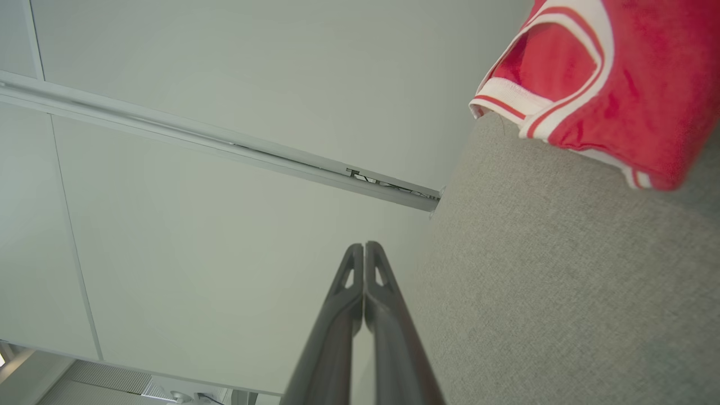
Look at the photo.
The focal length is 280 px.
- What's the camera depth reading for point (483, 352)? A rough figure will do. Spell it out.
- nine inches
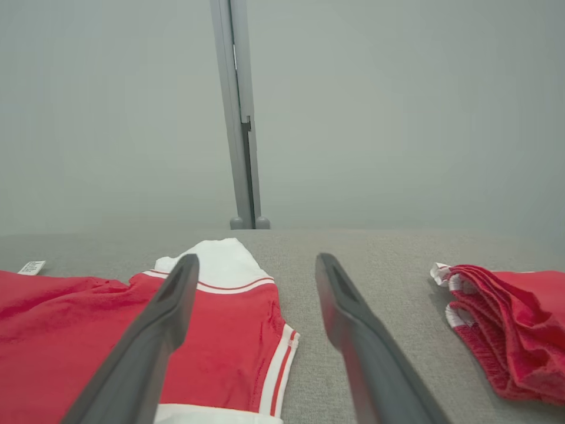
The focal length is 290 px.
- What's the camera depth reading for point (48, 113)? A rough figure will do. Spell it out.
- twenty-eight inches
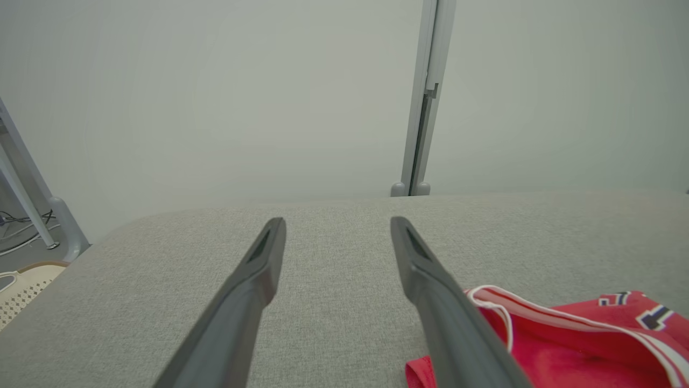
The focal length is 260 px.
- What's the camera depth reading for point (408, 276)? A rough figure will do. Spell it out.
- three inches
